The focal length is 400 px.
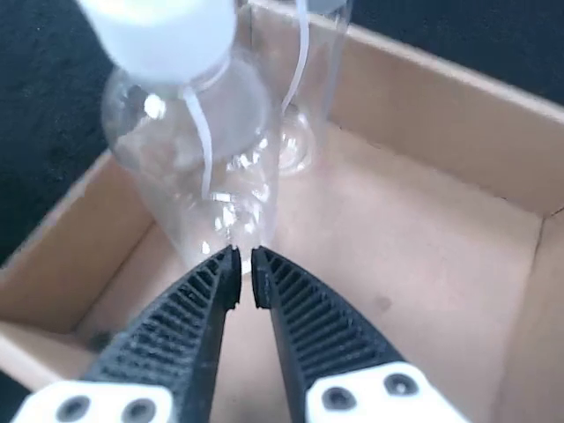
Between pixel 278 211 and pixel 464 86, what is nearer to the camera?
pixel 464 86

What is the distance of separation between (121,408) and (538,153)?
0.545ft

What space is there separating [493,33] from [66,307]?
9.87 inches

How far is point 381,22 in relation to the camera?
0.739ft

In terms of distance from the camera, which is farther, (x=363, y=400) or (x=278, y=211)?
(x=278, y=211)

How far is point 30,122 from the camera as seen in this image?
0.194m

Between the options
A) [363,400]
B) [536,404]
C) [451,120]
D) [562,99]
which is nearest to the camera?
[363,400]

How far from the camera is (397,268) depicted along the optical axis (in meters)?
0.172

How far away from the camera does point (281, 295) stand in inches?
4.28

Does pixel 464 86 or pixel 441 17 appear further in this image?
pixel 441 17

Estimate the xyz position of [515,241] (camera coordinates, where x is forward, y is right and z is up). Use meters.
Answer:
(0.177, 0.105, -0.015)

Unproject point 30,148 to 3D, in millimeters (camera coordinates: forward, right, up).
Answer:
(188, -116, 27)

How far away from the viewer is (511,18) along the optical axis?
227mm

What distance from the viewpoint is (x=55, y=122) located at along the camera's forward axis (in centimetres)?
19.4

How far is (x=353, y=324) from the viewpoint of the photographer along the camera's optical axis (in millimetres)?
97

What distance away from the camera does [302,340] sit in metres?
0.094

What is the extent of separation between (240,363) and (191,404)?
0.250ft

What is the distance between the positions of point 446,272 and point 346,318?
0.089 meters

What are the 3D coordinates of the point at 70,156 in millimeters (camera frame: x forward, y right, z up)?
(186, -96, 24)

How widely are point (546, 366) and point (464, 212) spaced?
0.068 meters

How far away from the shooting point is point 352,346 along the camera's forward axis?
0.298 ft

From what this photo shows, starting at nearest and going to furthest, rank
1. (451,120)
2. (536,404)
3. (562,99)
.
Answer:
(536,404) < (451,120) < (562,99)

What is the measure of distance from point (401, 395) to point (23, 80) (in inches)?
8.74
